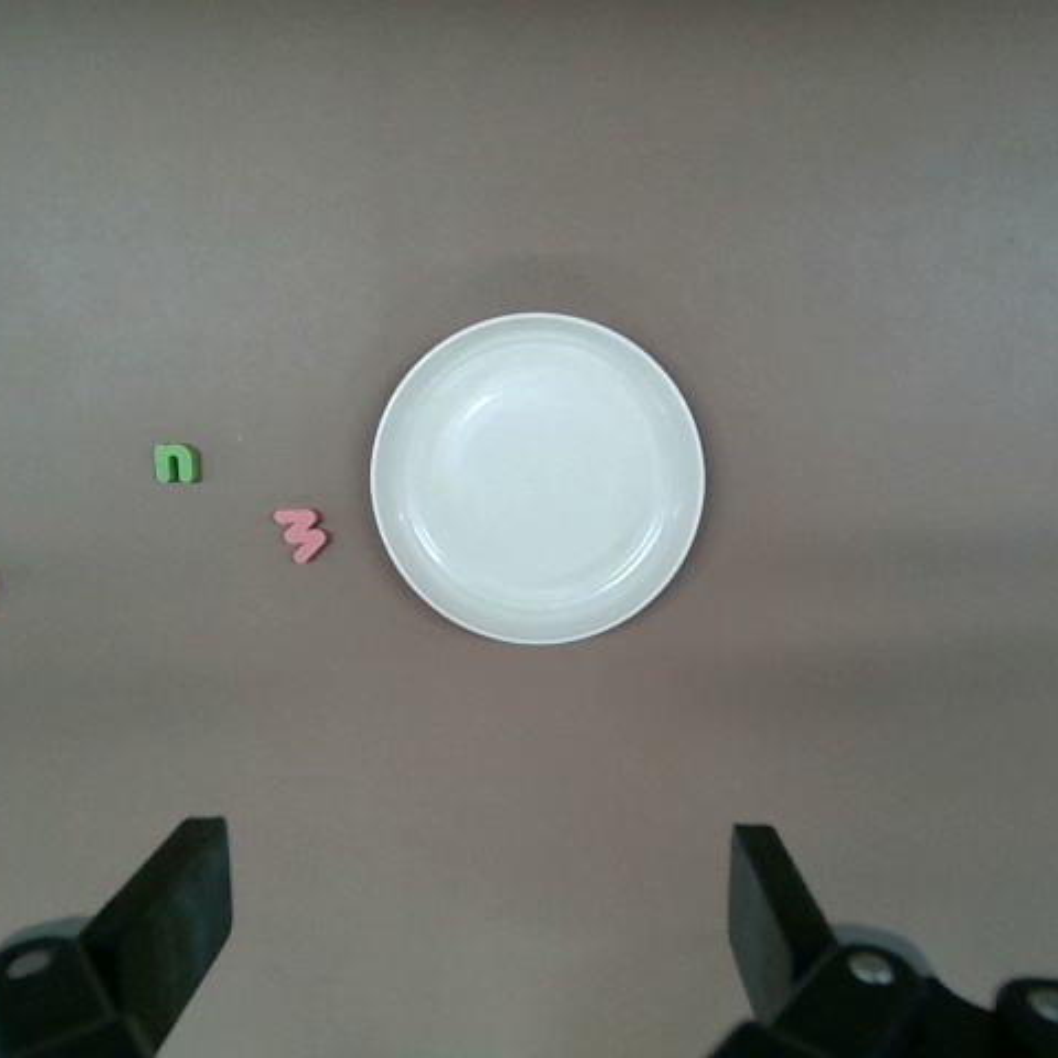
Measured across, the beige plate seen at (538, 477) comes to 20.0 cm.
